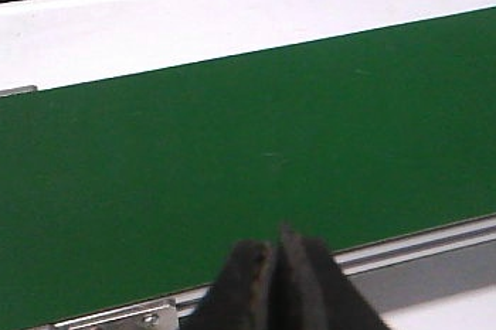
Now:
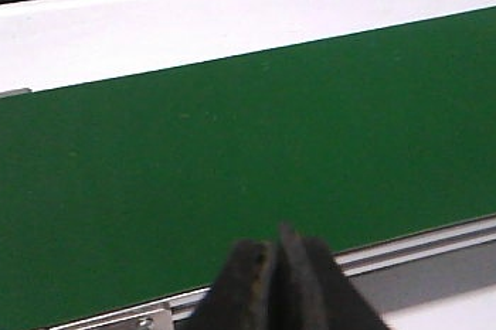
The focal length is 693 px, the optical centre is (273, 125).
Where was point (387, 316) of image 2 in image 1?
[387, 316]
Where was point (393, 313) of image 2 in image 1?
[392, 313]
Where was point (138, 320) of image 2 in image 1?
[143, 317]
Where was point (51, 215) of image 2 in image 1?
[57, 212]
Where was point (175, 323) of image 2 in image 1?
[179, 320]
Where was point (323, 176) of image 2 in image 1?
[328, 174]
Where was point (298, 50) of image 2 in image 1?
[300, 49]
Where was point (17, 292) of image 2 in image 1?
[23, 288]
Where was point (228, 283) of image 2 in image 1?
on the gripper
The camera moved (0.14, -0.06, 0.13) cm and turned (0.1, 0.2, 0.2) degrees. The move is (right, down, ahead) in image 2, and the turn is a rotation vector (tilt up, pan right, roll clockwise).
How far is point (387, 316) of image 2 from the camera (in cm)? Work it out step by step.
In image 1: (387, 316)
Lens distortion: small
Corrected for the turn = (387, 316) rotated by (-0.1, -0.2, -0.2) degrees = (385, 317)
Shift in x = 385 - 387 = -2 px, too small to triangulate
Depth ~ 38.0 cm
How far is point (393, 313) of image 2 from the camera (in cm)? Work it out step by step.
In image 1: (392, 313)
Lens distortion: small
Corrected for the turn = (392, 313) rotated by (-0.1, -0.2, -0.2) degrees = (390, 314)
Shift in x = 390 - 393 = -3 px, too small to triangulate
Depth ~ 38.0 cm
